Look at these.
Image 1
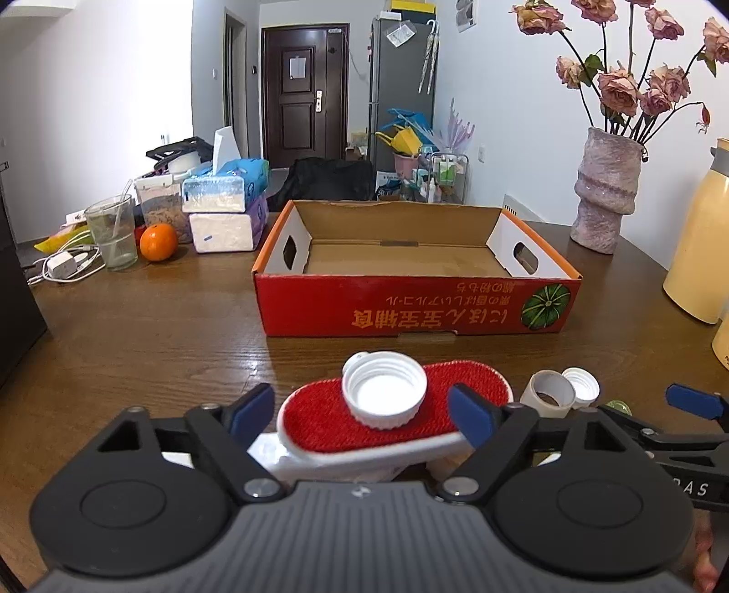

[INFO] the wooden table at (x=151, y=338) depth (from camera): 0.318 m
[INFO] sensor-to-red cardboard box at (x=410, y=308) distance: 0.312 m
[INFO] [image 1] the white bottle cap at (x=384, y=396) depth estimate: 0.161 m
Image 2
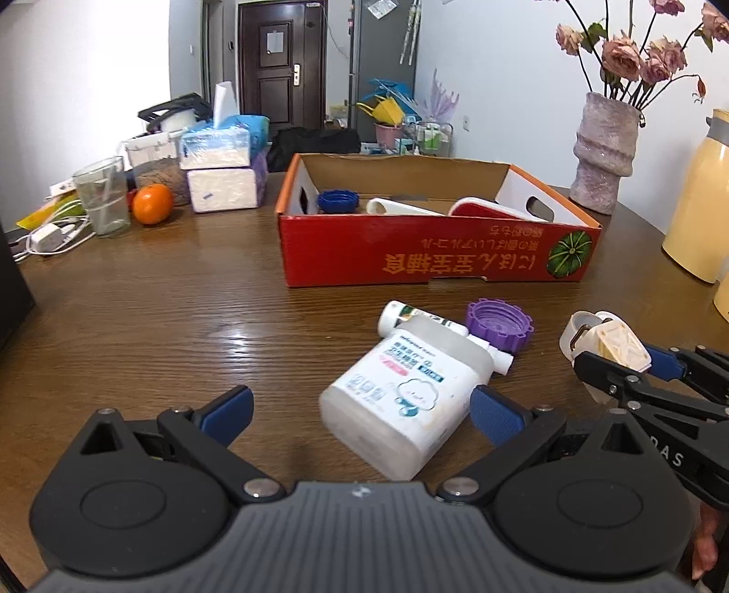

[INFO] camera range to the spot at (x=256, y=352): 0.240 m
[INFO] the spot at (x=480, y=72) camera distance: 1.430 m
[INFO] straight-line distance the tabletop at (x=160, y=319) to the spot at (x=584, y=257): 0.429 m
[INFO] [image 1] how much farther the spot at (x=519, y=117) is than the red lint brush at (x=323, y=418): 1.118 m
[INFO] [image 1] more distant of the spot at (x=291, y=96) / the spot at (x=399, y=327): the spot at (x=291, y=96)
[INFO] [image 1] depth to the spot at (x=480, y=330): 0.333 m
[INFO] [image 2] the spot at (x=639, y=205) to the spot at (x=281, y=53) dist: 4.512 m
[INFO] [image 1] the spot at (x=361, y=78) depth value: 3.828 m
